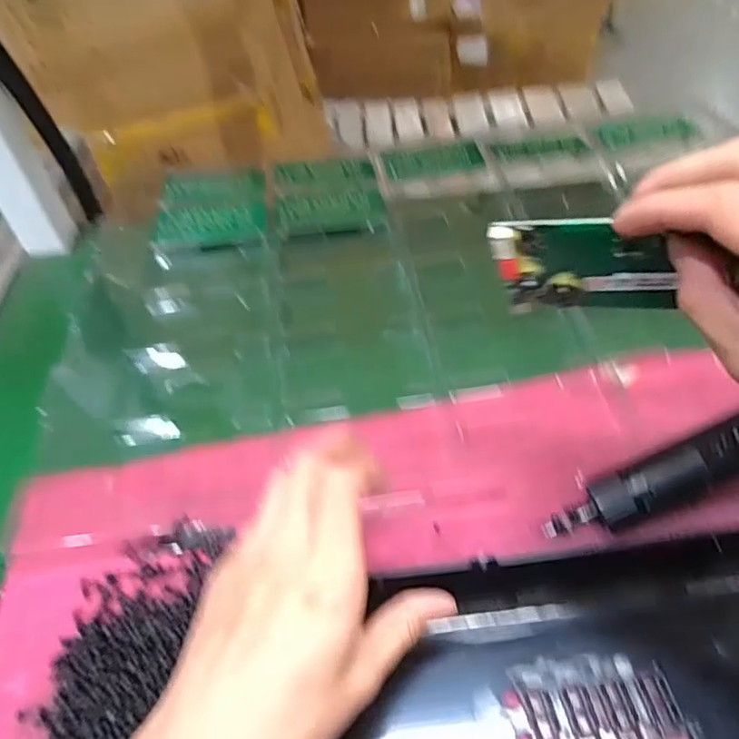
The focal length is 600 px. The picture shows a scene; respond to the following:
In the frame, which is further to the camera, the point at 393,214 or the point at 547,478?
the point at 393,214

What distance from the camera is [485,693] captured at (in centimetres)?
30.2

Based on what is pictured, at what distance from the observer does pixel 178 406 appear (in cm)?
43.4

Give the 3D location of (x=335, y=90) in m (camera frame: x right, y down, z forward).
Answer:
(-0.122, -0.998, 2.136)

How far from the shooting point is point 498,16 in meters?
2.010

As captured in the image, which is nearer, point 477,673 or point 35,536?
point 477,673

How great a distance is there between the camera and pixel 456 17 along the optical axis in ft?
6.712

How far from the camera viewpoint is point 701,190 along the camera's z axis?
21.0 cm

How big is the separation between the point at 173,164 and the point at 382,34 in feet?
4.682

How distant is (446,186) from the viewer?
61.2cm

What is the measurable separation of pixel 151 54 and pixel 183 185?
394 mm

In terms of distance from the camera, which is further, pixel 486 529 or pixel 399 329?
pixel 399 329

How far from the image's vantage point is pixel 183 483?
397 mm

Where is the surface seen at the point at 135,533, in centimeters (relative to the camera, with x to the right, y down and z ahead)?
(-14.5, 10.2, 37.1)

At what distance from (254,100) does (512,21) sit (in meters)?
1.458

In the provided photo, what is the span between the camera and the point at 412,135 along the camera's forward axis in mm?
1939

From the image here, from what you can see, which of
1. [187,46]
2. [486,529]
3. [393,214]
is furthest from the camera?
[187,46]

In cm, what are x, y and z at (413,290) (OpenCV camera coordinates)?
(3.6, -6.6, 49.5)

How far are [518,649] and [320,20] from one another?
7.071ft

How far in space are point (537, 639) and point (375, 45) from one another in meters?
2.184

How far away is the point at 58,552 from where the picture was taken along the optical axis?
35.8 centimetres

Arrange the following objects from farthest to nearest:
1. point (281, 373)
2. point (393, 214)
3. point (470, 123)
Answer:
1. point (470, 123)
2. point (393, 214)
3. point (281, 373)

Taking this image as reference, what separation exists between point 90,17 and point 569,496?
0.894 m
